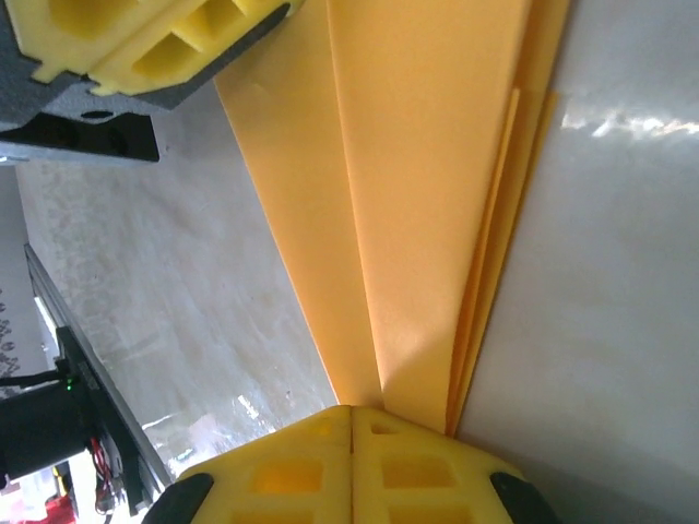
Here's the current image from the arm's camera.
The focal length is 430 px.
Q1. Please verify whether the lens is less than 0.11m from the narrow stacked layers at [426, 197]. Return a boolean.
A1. True

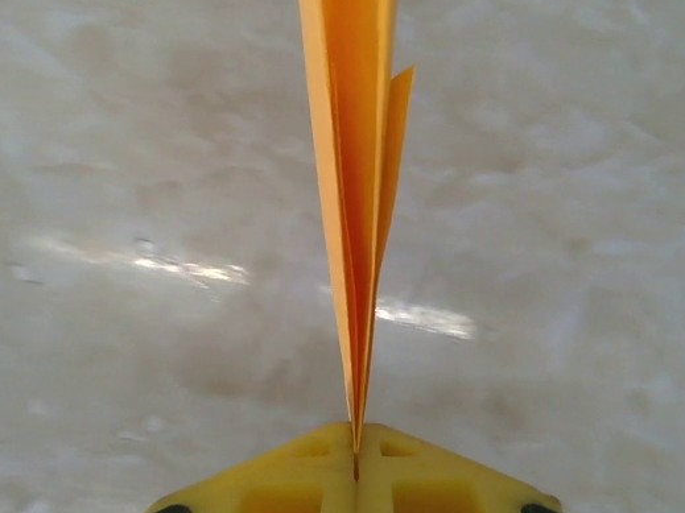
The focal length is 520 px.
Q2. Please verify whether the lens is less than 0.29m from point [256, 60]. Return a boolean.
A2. True

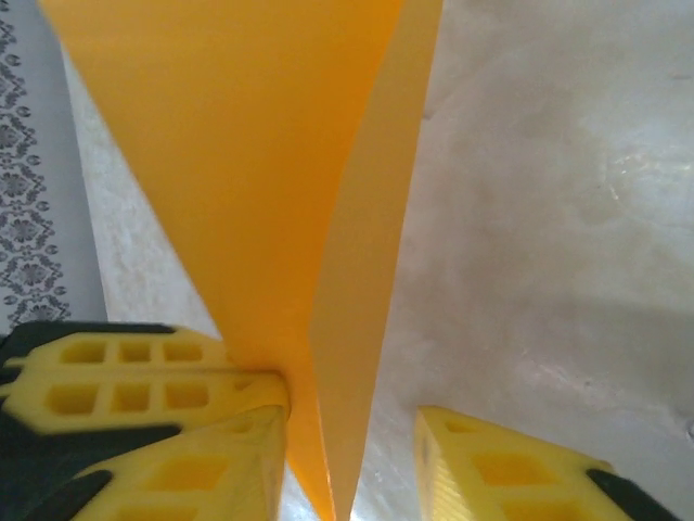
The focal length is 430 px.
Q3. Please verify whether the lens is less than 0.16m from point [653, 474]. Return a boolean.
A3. True

